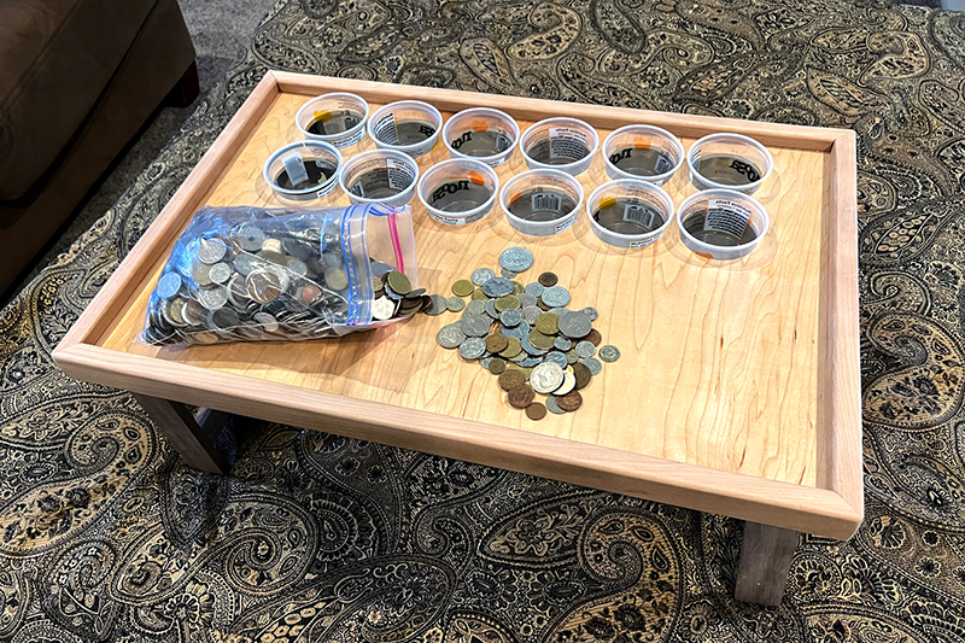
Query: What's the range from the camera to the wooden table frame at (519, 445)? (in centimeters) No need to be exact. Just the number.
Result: 84
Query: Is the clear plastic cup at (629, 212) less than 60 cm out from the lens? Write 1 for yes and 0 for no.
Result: 0
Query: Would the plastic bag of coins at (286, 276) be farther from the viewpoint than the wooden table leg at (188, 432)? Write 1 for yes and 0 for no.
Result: 0
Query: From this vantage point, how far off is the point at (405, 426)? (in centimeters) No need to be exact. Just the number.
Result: 86
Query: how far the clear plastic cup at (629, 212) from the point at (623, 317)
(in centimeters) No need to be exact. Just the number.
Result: 13
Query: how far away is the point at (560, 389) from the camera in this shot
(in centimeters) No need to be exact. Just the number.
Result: 89
